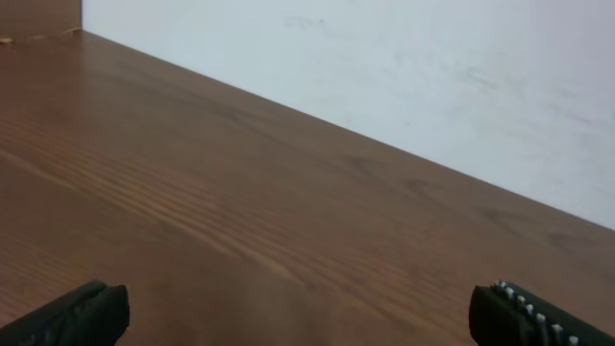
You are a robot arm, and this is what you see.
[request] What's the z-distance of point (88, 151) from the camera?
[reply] Point (88, 151) sits about 388 millimeters away.
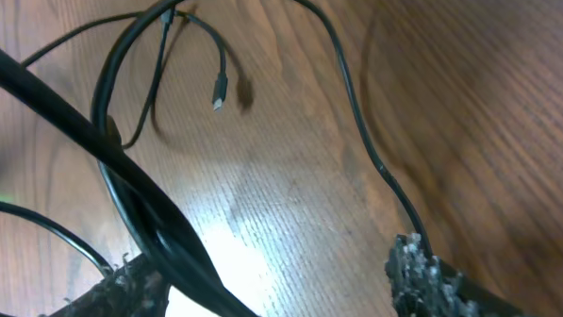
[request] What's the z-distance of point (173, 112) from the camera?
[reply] Point (173, 112) sits about 261 millimeters away.
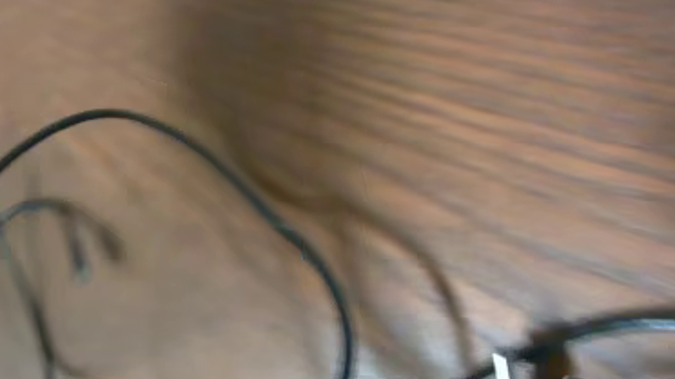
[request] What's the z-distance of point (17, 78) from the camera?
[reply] Point (17, 78) sits about 411 millimeters away.
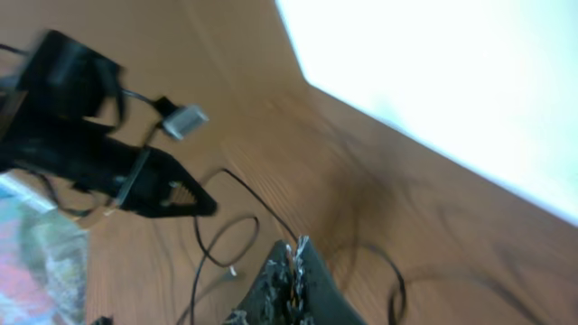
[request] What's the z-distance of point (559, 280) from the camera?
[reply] Point (559, 280) sits about 373 millimeters away.
